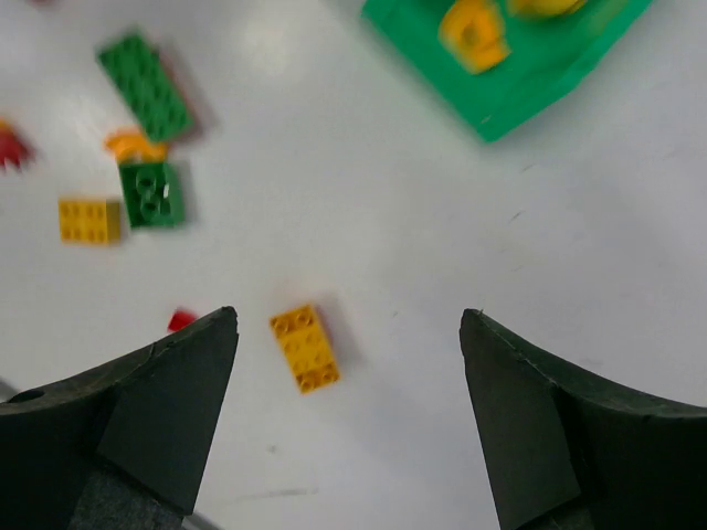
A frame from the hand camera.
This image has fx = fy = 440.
(1) If you stood where the camera is, facing the same way, which way, left or right, would you turn your head to look straight at the yellow brick seen at <90, 221>?
Solution: Left
(2) To find the yellow brick seen at <90, 221> in a copy of this photo rotated 180 degrees, should you look on the right or left?
Solution: Right
